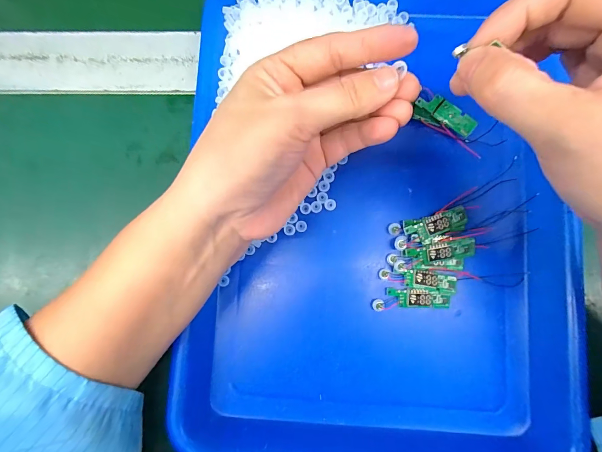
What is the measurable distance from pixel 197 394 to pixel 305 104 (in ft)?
0.612

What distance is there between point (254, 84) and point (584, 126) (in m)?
0.128

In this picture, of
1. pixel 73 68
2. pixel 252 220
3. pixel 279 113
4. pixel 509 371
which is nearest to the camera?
pixel 279 113

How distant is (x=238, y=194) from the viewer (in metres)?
0.142

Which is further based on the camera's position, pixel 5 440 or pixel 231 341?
pixel 231 341

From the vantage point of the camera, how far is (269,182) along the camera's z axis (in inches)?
5.68

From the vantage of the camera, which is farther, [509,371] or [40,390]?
[509,371]

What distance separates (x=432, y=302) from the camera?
0.220 meters

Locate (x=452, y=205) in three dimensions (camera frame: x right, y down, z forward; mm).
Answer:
(104, -14, 223)

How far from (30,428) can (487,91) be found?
240 millimetres

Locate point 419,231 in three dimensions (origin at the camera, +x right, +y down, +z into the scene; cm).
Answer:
(8.0, 0.4, 21.9)

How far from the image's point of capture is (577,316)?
196mm

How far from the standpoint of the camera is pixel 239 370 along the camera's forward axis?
225 mm

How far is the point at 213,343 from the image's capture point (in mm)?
222

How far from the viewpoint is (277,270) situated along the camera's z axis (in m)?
0.233

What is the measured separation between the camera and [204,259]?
0.525 feet

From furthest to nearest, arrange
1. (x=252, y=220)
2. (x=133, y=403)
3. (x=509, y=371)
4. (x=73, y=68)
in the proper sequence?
(x=73, y=68) → (x=509, y=371) → (x=133, y=403) → (x=252, y=220)

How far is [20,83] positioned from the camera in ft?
0.838

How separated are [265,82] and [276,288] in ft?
0.450

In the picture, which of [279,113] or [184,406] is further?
[184,406]

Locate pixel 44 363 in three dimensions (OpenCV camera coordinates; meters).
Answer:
(-0.119, 0.064, 0.151)

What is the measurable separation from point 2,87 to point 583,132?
0.369m

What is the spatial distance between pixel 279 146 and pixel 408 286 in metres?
0.137
